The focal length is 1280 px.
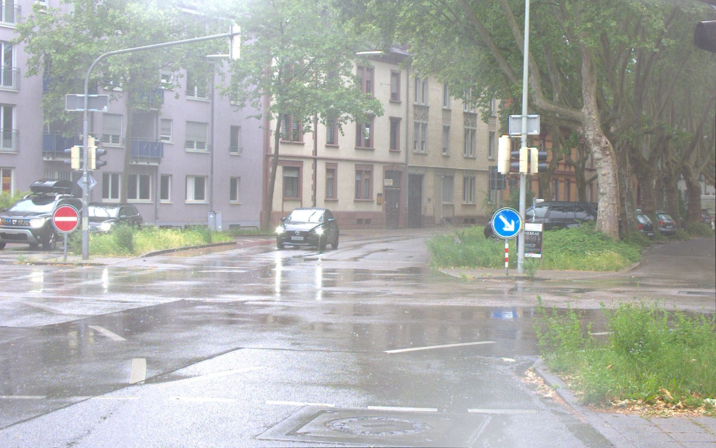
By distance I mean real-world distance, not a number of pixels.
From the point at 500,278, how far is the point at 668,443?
19.4 meters

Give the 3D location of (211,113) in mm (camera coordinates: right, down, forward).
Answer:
(-7675, -5612, 67985)

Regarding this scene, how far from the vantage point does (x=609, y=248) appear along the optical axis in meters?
34.8

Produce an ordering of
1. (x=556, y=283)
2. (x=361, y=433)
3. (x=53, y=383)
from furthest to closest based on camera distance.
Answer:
(x=53, y=383), (x=556, y=283), (x=361, y=433)

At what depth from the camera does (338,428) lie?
331 inches

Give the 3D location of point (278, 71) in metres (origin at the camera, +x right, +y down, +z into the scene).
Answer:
(-3.97, -7.56, 65.67)

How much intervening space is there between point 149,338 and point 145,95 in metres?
25.4

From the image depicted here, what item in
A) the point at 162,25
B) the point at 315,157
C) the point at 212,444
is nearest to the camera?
the point at 212,444

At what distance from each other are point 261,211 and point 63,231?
139 feet

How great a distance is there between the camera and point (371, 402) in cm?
952

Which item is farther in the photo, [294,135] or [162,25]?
[294,135]

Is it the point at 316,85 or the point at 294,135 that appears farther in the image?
the point at 294,135

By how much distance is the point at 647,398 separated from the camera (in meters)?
9.47

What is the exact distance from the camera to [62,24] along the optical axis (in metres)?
52.1

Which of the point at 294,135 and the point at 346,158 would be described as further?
the point at 346,158

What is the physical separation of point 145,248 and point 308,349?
2348 centimetres

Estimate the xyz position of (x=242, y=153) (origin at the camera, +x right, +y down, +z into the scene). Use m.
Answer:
(-6.20, -3.61, 70.41)

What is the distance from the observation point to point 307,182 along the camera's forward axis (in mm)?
76129

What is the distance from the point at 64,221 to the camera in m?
30.0

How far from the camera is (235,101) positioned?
6977 cm

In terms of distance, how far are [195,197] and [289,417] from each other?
2317 inches

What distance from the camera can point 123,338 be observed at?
98.2 ft

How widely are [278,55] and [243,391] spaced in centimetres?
5492
